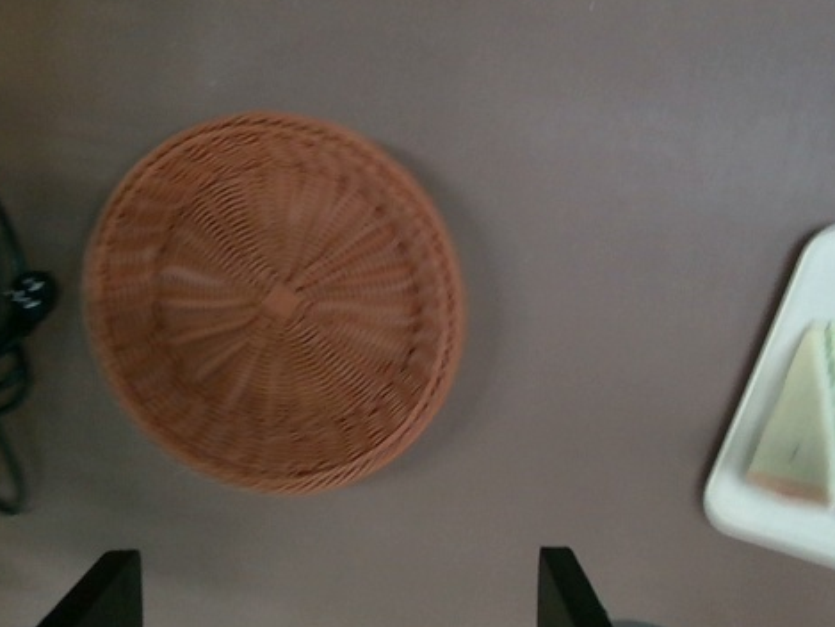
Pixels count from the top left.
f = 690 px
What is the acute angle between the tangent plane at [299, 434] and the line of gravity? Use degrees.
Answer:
57
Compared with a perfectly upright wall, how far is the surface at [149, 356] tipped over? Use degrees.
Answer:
50
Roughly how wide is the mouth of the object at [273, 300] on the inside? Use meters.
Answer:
0.275
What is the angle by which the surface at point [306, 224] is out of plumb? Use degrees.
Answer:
84
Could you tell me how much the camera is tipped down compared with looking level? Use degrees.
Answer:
77
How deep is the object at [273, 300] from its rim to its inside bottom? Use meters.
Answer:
0.038
